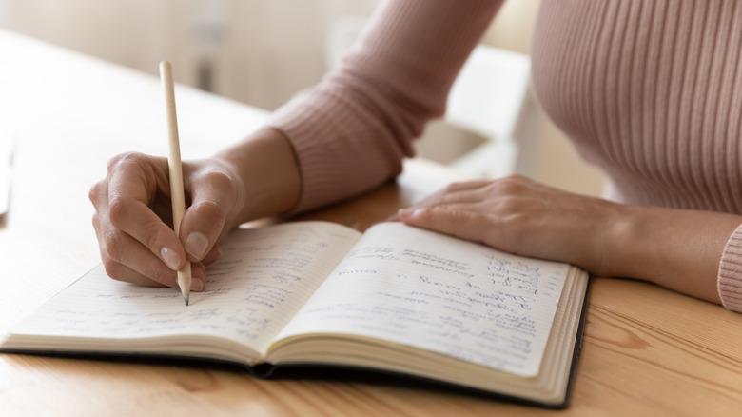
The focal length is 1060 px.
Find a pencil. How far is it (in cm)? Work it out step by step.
Position in the image: (175, 171)
Opposite edges: (165, 61), (186, 305)
Size in pixels = sqrt((186 - 165)**2 + (305 - 61)**2) = 245 px
Physical size ~ 15.4 cm
Depth = focal length * physical size / size in pixels = 1060 * 15.4 / 245 = 66.6 cm
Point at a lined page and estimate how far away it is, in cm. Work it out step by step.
Position in the image: (216, 310)
Opposite edges: (16, 333), (356, 239)
Size in pixels = sqrt((356 - 16)**2 + (333 - 239)**2) = 353 px
Physical size ~ 21.1 cm
Depth = focal length * physical size / size in pixels = 1060 * 21.1 / 353 = 63.4 cm
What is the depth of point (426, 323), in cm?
58.4
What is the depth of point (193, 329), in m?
0.583
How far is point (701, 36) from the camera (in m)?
0.752
